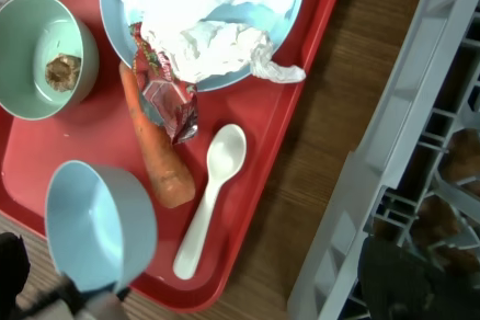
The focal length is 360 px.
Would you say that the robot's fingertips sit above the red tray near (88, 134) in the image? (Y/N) N.
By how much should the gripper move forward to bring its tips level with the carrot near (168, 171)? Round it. 19cm.
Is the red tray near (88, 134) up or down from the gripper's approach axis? Down.
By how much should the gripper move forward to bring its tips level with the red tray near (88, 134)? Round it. 26cm.
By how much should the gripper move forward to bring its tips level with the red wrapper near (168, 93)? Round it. 22cm.
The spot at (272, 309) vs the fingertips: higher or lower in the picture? Lower.
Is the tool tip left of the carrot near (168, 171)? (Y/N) N.
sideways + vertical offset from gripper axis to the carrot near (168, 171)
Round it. 2cm to the left and 10cm down.
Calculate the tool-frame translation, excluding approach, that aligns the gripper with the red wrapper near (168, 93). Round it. 2cm to the left and 3cm down.
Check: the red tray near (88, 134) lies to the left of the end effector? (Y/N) Y.
